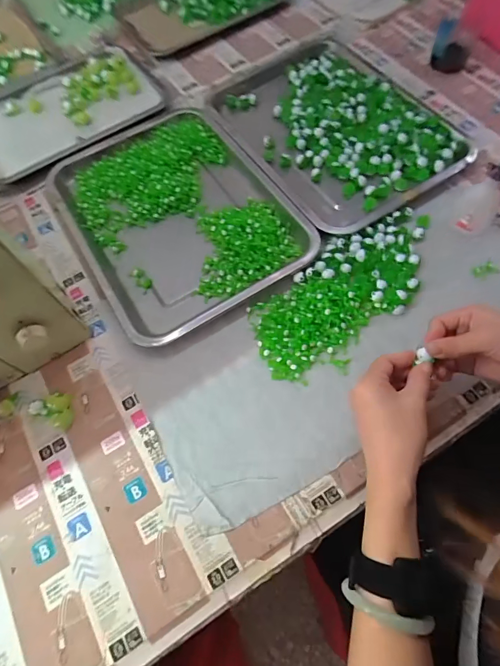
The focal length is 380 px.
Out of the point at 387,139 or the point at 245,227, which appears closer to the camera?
the point at 245,227

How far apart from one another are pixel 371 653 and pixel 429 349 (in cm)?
23.8

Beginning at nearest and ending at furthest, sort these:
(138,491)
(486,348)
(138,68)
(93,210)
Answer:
(486,348)
(138,491)
(93,210)
(138,68)

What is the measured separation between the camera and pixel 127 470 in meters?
0.38

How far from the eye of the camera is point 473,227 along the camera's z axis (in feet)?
1.54

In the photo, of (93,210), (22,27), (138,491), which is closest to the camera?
(138,491)

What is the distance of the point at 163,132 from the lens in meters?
0.59

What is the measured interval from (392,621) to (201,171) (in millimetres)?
564

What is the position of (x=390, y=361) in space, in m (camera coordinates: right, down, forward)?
(0.127, 0.026, 0.338)

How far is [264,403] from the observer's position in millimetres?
401

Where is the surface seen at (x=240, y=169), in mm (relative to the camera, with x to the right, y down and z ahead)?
(-14, -236, 541)

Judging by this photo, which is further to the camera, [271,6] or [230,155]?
[271,6]

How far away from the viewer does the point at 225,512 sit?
35.7cm

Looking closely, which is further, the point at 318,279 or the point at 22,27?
the point at 22,27

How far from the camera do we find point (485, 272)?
0.45 meters

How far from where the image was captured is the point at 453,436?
1.257ft

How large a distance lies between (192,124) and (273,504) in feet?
1.83

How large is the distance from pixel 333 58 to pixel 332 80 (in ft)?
0.16

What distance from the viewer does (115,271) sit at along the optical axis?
49.6 centimetres

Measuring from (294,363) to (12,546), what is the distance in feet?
1.08

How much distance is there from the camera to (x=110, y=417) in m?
0.41

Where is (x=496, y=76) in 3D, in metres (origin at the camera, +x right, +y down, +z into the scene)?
(0.397, -0.413, 0.604)

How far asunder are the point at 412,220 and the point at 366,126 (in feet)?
0.57
